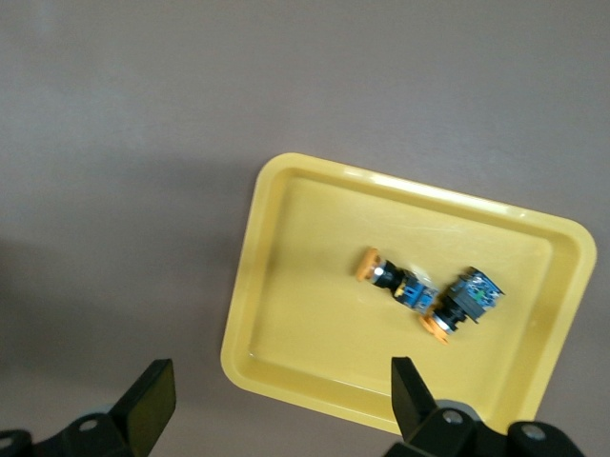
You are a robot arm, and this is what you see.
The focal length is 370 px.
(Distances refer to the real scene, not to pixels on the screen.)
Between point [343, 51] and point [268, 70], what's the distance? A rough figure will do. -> The distance is about 79 mm.
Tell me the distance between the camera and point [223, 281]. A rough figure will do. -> Roughly 418 mm from the viewpoint.
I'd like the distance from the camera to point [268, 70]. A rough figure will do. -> 379 mm, roughly.
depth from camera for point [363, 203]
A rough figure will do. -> Somewhere near 388 mm.
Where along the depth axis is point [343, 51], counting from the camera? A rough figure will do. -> It's about 367 mm away.
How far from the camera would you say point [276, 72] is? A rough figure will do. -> It's about 378 mm away.
